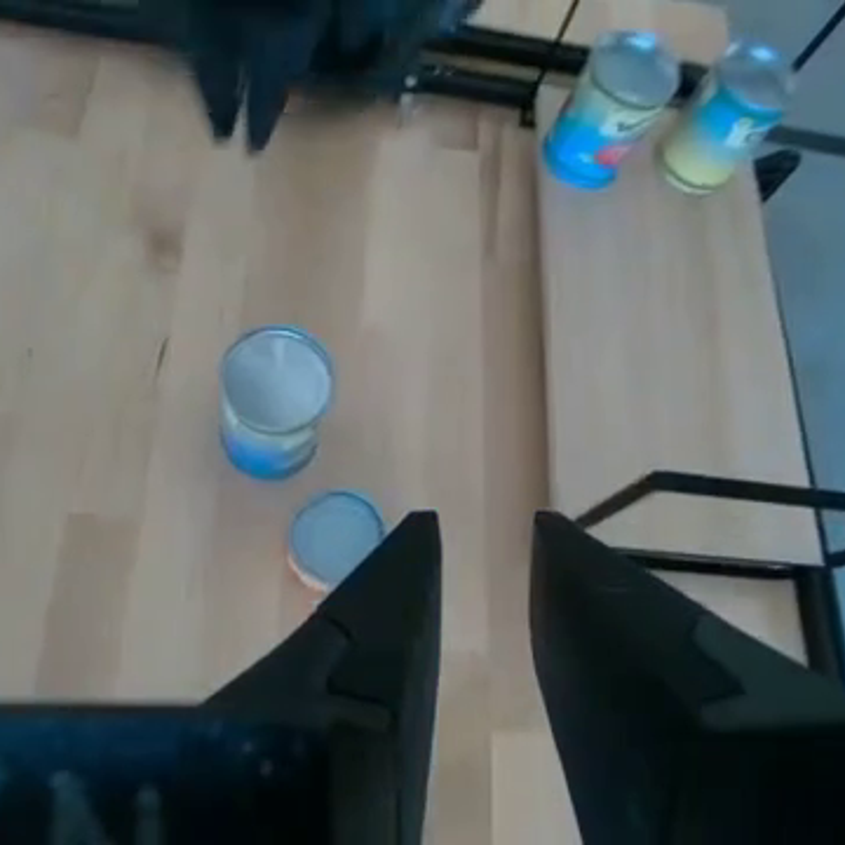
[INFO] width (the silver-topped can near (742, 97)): 5.9 cm
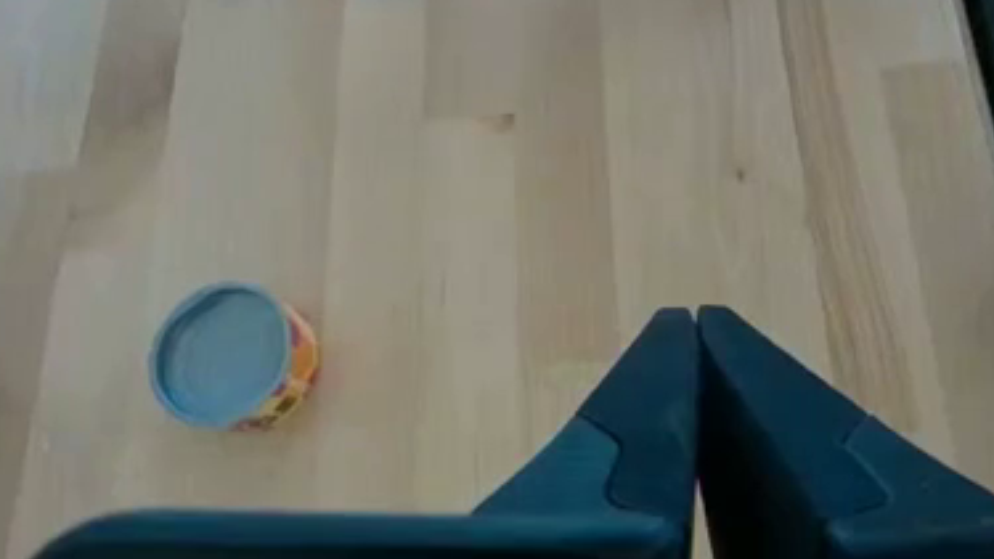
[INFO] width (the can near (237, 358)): 7.1 cm
